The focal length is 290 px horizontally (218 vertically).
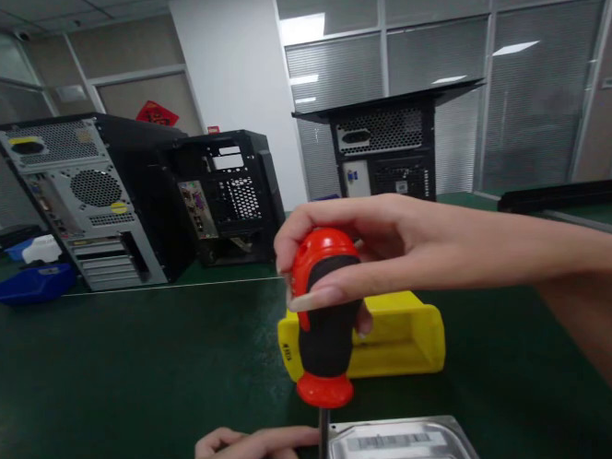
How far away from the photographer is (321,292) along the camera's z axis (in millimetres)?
110

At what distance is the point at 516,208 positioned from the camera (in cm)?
80.8

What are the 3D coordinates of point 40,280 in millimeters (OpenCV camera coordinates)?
(-553, 142, 570)

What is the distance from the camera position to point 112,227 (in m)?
0.519

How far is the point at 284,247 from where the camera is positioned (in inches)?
5.34

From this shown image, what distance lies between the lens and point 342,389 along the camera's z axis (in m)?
0.137

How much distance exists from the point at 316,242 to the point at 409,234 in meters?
0.040

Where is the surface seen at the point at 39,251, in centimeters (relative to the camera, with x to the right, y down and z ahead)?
(-81.7, 9.0, 83.8)

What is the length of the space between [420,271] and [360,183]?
45.8cm

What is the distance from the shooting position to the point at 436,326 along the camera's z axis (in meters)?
0.275

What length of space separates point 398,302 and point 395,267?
0.209 meters

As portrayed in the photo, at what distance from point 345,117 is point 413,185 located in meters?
0.199

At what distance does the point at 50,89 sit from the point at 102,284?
4279 millimetres

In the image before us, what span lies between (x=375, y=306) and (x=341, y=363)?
0.560 feet

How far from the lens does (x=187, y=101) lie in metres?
2.839

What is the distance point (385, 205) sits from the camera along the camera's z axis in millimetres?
125

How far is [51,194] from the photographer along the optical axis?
1.610ft

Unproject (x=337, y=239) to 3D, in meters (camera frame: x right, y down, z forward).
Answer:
(0.014, 0.006, 0.134)
